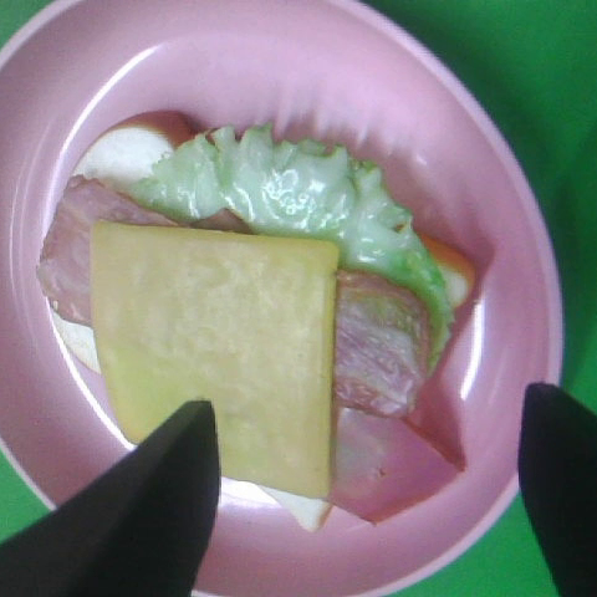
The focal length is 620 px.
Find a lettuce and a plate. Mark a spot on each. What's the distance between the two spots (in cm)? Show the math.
Lettuce: pixel (291, 189), depth: about 18.3 cm
Plate: pixel (325, 69), depth: about 18.8 cm
Difference across the image: about 3.8 cm
Depth difference = 18.8 - 18.3 = 0.5 cm
Distance = sqrt(difference across the image^2 + depth difference^2) = sqrt(3.8^2 + 0.5^2) = 3.8 cm
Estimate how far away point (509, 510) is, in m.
0.222
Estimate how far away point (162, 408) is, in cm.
21.3
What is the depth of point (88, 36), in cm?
19.1
